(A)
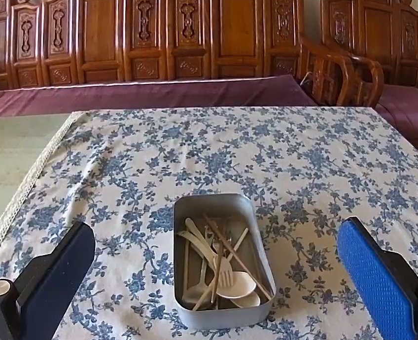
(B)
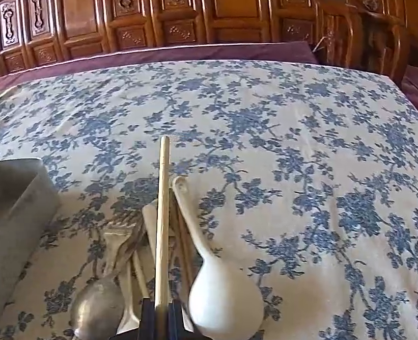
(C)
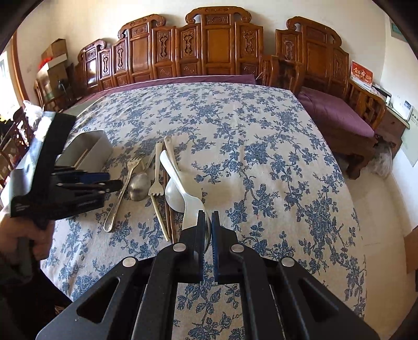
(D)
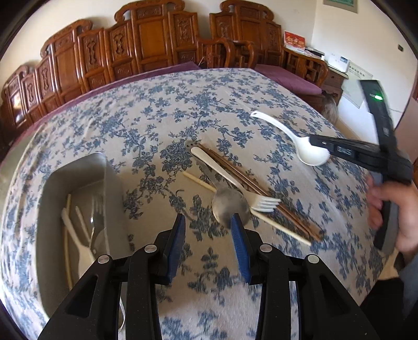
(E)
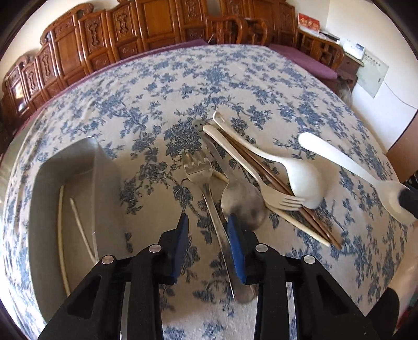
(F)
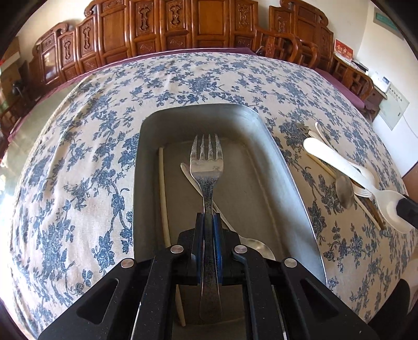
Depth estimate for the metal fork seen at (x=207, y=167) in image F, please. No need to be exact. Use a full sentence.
From the lens, the metal fork seen at (x=207, y=167) in image F is about 0.13 m away.
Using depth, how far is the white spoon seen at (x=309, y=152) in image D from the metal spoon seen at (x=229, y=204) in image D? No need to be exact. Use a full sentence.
The metal spoon seen at (x=229, y=204) in image D lies at a distance from the white spoon seen at (x=309, y=152) in image D of about 0.17 m.
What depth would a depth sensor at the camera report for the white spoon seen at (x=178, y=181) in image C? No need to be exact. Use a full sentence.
The distance between the lens and the white spoon seen at (x=178, y=181) in image C is 0.17 m.
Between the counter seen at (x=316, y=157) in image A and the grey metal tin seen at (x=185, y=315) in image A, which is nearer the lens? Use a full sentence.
Weighing the grey metal tin seen at (x=185, y=315) in image A against the counter seen at (x=316, y=157) in image A for camera distance, the nearer is the grey metal tin.
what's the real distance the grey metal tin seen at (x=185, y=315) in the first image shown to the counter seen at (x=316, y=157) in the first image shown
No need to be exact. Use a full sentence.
The distance separating the grey metal tin seen at (x=185, y=315) in the first image shown and the counter seen at (x=316, y=157) in the first image shown is roughly 0.48 m.
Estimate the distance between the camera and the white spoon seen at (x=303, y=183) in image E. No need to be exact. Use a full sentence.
The camera is separated from the white spoon seen at (x=303, y=183) in image E by 0.14 m.
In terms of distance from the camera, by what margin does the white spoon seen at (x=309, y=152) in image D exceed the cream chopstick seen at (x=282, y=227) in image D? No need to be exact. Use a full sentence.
Relative to the camera, the white spoon seen at (x=309, y=152) in image D is deeper than the cream chopstick seen at (x=282, y=227) in image D by 0.05 m.
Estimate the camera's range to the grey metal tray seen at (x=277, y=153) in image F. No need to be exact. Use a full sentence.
From the lens, the grey metal tray seen at (x=277, y=153) in image F is about 0.13 m away.
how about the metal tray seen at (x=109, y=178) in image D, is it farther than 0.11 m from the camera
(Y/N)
Y
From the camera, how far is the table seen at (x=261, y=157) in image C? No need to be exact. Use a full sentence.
Seen from the camera, the table seen at (x=261, y=157) in image C lies at a depth of 0.29 m.
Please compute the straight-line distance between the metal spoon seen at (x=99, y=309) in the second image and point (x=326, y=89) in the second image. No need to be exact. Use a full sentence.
A string stretched from the metal spoon seen at (x=99, y=309) in the second image to point (x=326, y=89) in the second image would measure 0.51 m.
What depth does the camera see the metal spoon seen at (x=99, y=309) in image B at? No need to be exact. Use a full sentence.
The distance from the camera to the metal spoon seen at (x=99, y=309) in image B is 0.21 m.
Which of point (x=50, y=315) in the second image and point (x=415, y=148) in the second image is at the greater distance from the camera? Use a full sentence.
Ranking point (x=50, y=315) in the second image and point (x=415, y=148) in the second image by depth, the farther comes out as point (x=415, y=148) in the second image.
